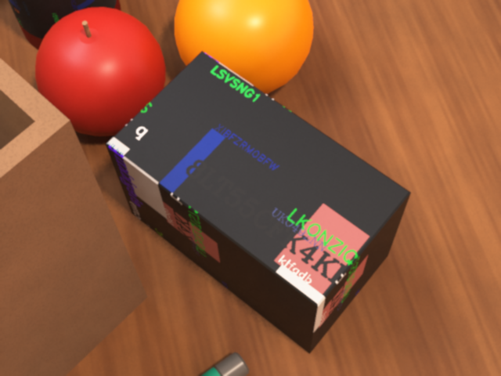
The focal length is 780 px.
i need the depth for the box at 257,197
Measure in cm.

Seen from the camera, the box at 257,197 lies at a depth of 33.3 cm.

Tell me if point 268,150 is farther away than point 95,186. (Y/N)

Y

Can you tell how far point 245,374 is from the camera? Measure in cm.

The distance from the camera to point 245,374 is 36.8 cm.

